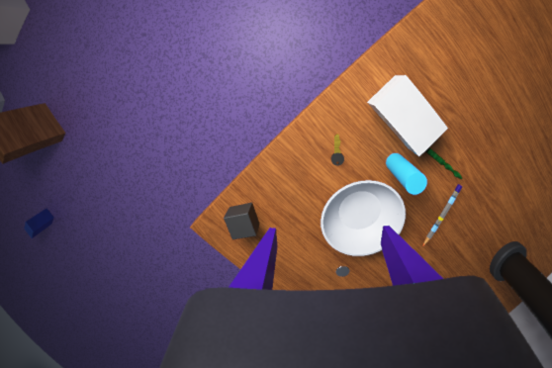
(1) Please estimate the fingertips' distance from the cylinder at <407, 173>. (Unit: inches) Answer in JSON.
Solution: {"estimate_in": 8.2}
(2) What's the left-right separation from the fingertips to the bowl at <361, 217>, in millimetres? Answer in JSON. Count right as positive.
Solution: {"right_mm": 68}
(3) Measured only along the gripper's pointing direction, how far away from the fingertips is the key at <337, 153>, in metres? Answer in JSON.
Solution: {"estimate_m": 0.248}
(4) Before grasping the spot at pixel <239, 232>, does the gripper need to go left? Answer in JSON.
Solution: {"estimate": true}
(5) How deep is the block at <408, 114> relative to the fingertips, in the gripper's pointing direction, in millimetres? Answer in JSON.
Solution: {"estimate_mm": 213}
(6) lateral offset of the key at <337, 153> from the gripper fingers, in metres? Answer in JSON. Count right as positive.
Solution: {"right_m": 0.029}
